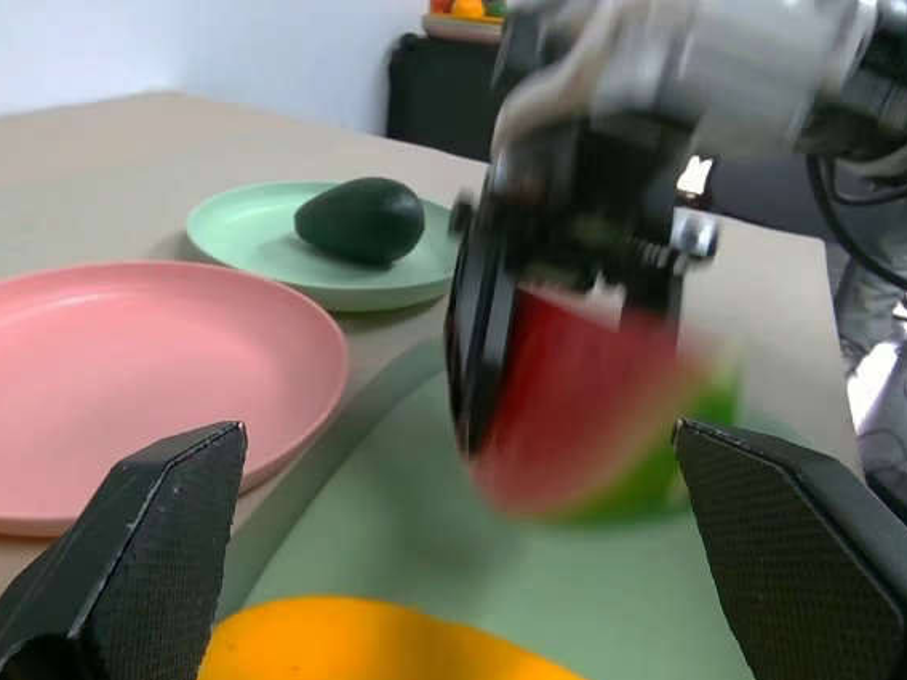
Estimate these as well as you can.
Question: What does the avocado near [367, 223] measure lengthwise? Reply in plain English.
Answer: It measures roughly 8.8 cm.

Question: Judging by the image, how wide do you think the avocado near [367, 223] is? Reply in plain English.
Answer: roughly 5.4 cm

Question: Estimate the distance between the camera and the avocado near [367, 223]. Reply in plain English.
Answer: Maybe 40.8 cm.

